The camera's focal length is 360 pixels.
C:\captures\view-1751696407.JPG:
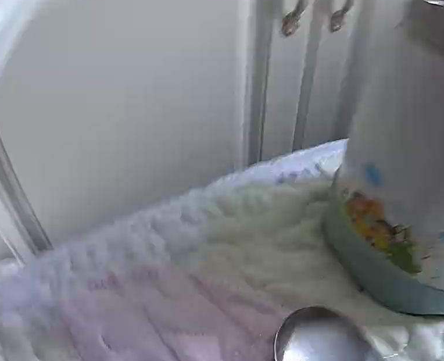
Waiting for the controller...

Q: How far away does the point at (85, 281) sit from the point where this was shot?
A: 15.7 cm
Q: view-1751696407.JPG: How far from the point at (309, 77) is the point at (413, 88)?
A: 35.3 cm
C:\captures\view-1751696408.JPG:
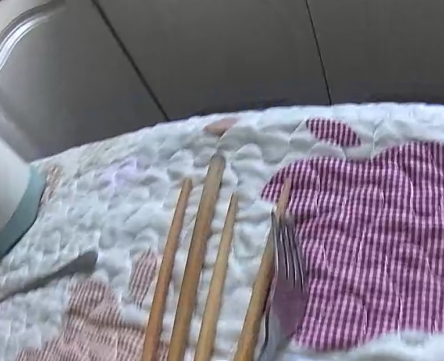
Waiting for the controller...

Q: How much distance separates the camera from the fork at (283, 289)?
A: 15.5 cm
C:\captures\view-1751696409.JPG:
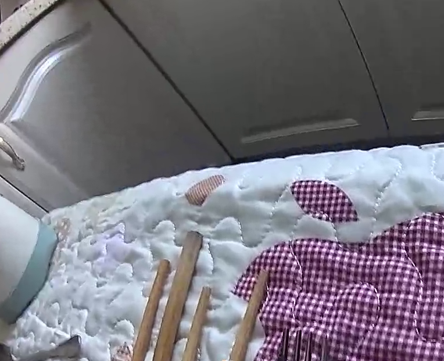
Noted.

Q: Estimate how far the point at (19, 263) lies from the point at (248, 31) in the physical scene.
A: 62.0 cm
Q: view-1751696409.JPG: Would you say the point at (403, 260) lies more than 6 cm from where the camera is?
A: Yes
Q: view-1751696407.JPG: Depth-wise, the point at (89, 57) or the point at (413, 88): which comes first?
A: The point at (413, 88)
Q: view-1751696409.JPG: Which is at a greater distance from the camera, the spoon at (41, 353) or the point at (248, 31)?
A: The point at (248, 31)
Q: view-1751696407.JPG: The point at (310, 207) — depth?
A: 19.5 cm
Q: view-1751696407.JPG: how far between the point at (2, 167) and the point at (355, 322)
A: 30.9 cm
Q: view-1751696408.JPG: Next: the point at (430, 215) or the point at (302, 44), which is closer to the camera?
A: The point at (430, 215)
